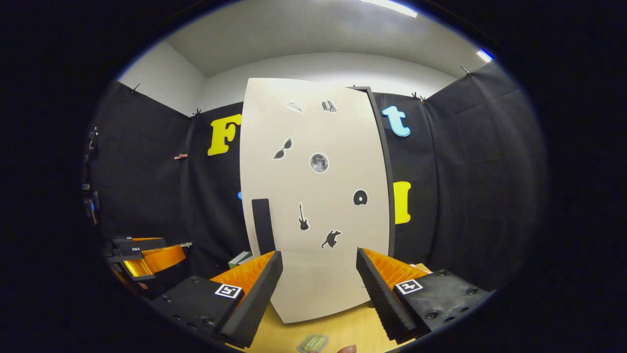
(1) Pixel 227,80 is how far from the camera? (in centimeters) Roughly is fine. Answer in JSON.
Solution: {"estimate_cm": 90}
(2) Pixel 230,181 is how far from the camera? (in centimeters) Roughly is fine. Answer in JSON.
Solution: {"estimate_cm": 86}
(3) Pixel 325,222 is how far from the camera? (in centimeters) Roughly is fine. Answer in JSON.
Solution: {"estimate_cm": 35}
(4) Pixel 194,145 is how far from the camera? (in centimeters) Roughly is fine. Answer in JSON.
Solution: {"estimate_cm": 79}
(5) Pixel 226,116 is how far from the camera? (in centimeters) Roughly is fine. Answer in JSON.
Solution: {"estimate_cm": 89}
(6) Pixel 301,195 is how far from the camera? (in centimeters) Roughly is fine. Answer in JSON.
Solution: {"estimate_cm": 35}
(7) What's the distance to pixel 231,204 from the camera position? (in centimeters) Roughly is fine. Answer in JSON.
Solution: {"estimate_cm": 85}
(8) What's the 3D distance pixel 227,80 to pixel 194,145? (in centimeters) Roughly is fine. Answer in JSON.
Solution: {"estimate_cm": 68}
